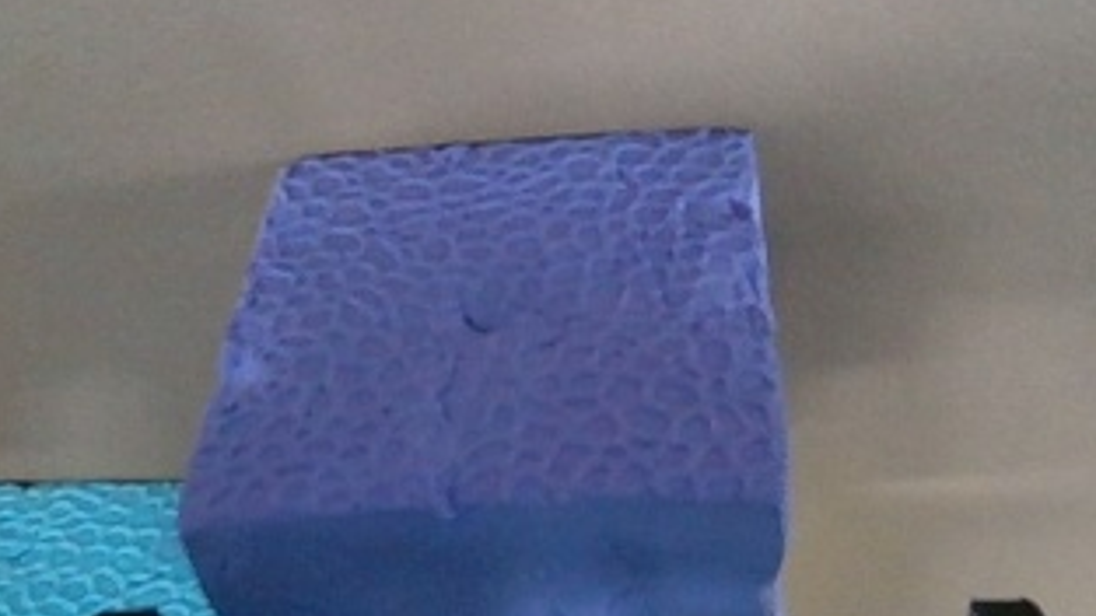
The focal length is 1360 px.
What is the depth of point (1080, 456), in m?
0.211
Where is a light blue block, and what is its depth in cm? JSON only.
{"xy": [29, 558], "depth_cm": 19.6}
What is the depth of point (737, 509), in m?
0.123
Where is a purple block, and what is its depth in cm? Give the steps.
Pixel: (495, 446)
Edges: (198, 446), (780, 382)
Size in the image = sqrt((780 - 198)^2 + (446 - 382)^2) = 586 px
Actual size ≈ 5.7 cm
Distance from the camera = focal length * actual size / size in the image = 1360 * 5.7 / 586 = 13.2 cm
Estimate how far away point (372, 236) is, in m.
0.156
